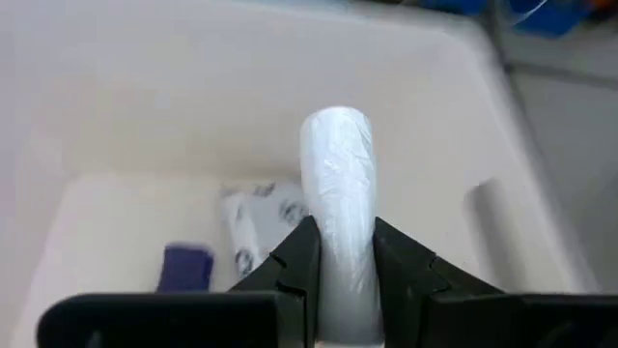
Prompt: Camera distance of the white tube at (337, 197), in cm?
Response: Around 9.4 cm

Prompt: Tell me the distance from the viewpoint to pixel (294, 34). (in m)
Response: Around 0.207 m

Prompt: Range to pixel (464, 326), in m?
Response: Around 0.046 m

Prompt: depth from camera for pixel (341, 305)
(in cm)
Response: Around 8.5 cm

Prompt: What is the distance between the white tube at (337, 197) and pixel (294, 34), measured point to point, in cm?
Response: Around 15.3 cm

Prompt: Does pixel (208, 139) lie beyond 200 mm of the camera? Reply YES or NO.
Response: YES

